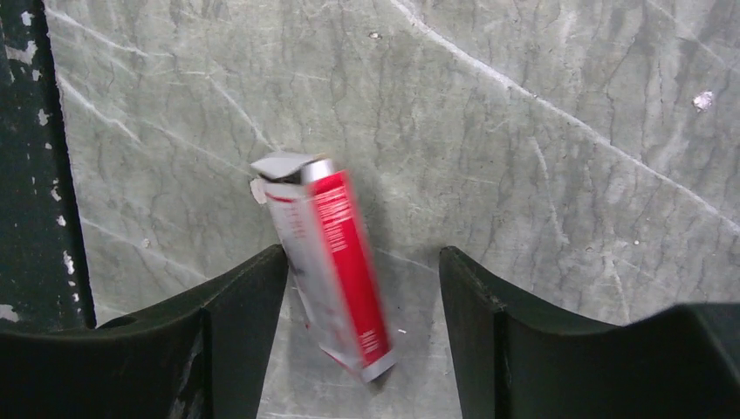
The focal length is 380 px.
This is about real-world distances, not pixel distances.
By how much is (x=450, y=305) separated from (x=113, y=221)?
13.4cm

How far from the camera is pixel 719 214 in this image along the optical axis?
5.70 inches

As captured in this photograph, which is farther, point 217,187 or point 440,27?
point 217,187

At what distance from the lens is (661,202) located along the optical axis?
0.143 meters

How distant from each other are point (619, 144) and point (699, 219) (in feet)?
0.157

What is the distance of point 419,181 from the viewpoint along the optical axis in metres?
0.142

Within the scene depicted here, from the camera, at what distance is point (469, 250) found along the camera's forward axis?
15.2 centimetres

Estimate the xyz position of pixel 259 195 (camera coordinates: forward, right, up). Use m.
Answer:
(0.145, -0.045, 0.004)

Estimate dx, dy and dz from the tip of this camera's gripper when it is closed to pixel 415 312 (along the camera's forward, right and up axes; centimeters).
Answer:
(1.4, 2.3, -2.7)

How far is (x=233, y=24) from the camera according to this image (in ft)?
0.403

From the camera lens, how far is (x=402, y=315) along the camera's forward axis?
0.164 metres

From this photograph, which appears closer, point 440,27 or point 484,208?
point 440,27

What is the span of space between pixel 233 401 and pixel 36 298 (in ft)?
0.429

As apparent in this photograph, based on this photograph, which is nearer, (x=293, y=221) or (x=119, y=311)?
(x=293, y=221)

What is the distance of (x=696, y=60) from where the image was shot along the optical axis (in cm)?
12.5

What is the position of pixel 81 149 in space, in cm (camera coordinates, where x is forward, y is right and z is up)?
(13.9, -10.9, 2.1)

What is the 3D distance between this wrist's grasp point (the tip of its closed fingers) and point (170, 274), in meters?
0.082

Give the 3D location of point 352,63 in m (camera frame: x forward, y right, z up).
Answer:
(0.127, -0.008, 0.048)

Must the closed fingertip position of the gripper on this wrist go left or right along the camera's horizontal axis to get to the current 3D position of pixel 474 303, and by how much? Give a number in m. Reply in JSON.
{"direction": "right", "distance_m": 0.030}

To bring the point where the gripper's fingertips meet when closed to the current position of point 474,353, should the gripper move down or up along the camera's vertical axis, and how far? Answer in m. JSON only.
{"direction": "down", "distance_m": 0.018}

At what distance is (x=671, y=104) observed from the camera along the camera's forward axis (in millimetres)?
130

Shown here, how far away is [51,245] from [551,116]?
0.201 m

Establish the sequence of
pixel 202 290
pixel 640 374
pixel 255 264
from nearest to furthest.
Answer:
1. pixel 640 374
2. pixel 202 290
3. pixel 255 264

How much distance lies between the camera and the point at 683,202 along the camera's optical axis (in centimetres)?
14.3

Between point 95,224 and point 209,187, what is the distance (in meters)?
0.052

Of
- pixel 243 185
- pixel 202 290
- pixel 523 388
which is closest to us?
pixel 523 388

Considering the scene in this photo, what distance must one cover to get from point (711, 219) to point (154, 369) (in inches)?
7.40
